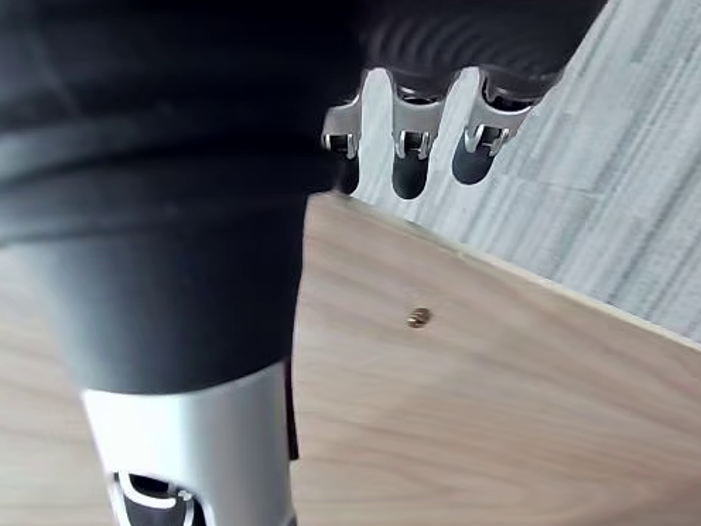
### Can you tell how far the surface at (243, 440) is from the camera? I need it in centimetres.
Roughly 5.8 cm.

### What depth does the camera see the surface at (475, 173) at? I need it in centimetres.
Roughly 17.1 cm.

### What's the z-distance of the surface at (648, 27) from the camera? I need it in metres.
Roughly 0.841 m.

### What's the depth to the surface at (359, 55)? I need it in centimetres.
Roughly 6.4 cm.

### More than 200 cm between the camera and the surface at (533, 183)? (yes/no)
No.

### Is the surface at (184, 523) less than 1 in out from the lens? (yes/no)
No.

